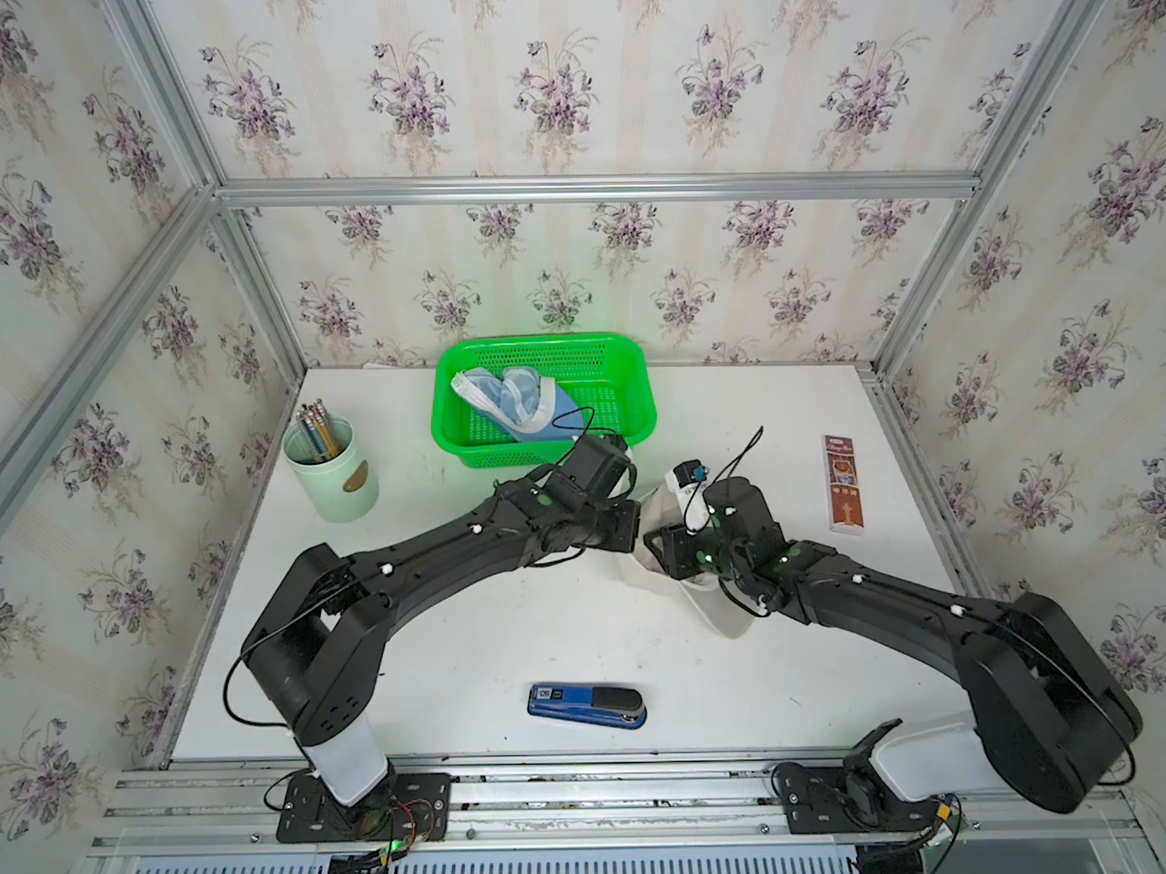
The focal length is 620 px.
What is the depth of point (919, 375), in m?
1.18
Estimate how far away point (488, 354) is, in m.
1.15
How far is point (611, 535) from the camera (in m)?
0.75
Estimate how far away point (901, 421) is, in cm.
121.2
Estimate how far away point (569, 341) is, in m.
1.16
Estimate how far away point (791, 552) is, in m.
0.68
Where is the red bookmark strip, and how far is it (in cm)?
(844, 498), 102.2 cm
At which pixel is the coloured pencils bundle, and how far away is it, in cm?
(320, 434), 92.3 cm
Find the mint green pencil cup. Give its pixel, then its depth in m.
(342, 487), 0.938 m
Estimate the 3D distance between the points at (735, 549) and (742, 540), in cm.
1.8
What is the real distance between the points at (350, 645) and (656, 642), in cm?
54.4
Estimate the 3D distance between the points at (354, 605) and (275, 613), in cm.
7.7
